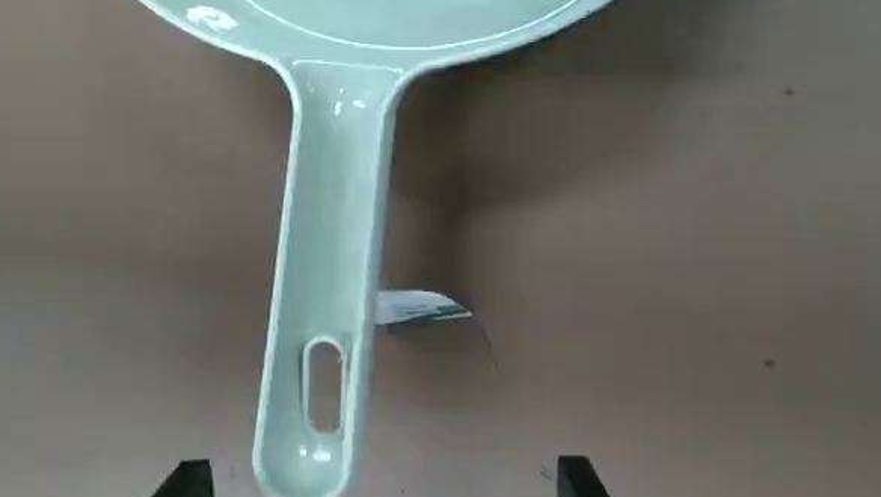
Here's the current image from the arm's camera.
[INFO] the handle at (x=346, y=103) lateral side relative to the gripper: left
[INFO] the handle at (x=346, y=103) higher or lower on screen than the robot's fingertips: higher
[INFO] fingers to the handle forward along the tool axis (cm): 2.5
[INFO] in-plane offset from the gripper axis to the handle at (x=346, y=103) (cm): 1.4 to the left, 9.7 up
